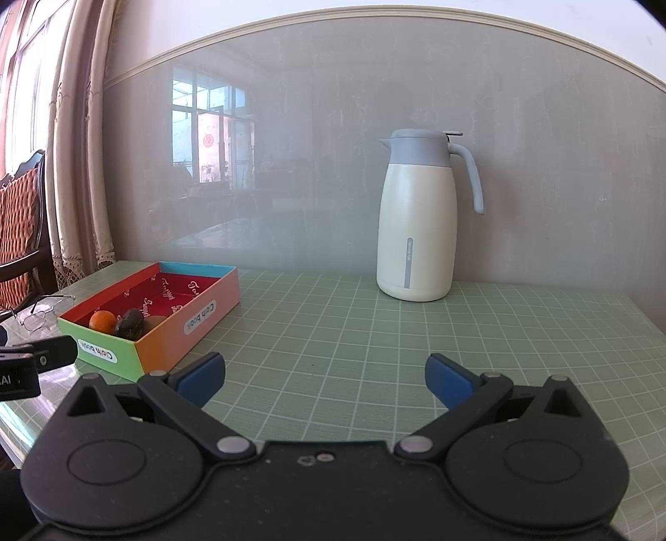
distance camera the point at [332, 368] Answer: 13.3 inches
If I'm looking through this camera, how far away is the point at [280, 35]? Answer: 20.0 inches
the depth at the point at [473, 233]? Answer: 21.9 inches
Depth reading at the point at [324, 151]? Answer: 22.9 inches
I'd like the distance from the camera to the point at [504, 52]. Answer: 16.1 inches
